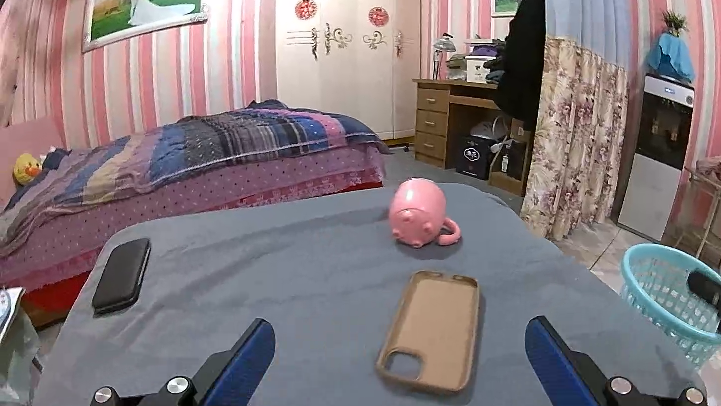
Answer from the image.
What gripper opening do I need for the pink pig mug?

79 mm

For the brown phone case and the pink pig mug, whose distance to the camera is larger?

My answer is the pink pig mug.

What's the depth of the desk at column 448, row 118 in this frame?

2277 mm from the camera.

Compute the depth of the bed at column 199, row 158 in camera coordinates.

Its depth is about 954 mm.

